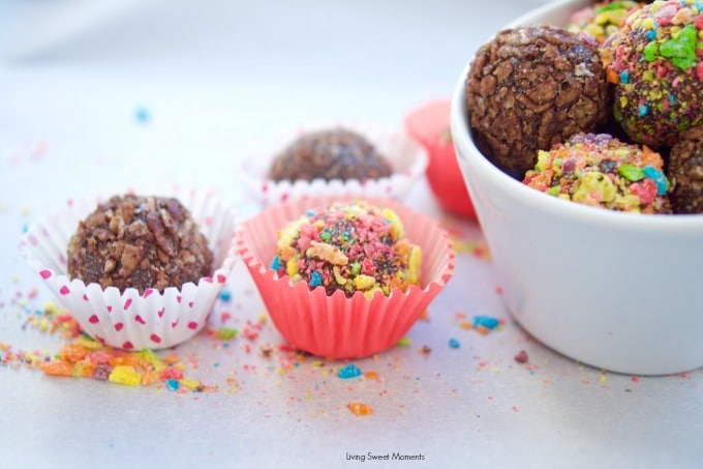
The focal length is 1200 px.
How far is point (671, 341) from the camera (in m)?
0.254
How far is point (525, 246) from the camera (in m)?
0.252
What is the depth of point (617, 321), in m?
0.252
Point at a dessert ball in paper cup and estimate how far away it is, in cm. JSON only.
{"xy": [142, 300], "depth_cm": 26.2}
